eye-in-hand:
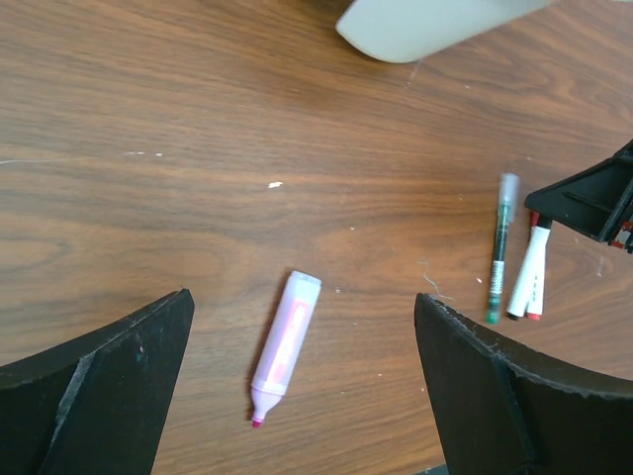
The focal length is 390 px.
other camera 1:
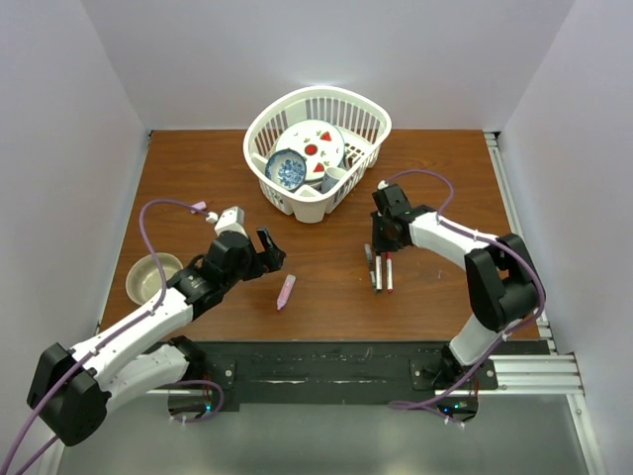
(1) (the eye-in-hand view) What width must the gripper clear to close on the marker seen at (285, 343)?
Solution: 2.3 cm
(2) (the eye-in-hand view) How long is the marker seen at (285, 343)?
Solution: 10.1 cm
